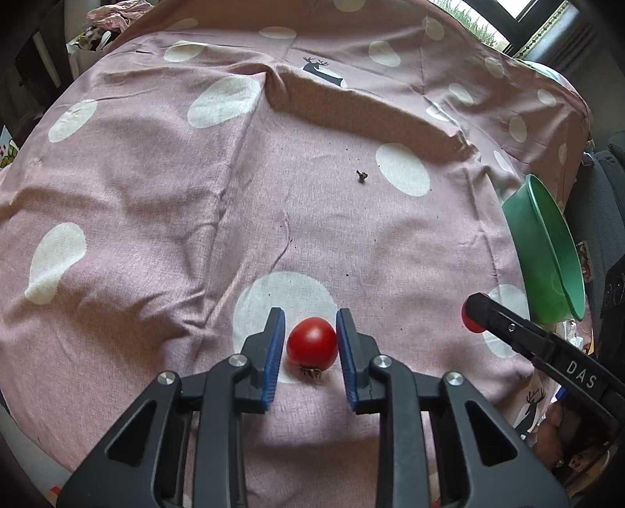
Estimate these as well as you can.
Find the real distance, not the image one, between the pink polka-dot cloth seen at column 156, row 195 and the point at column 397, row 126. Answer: roughly 0.239 metres
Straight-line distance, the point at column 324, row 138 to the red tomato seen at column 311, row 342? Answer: Around 0.176 metres.
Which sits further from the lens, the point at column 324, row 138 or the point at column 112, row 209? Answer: Probably the point at column 324, row 138.
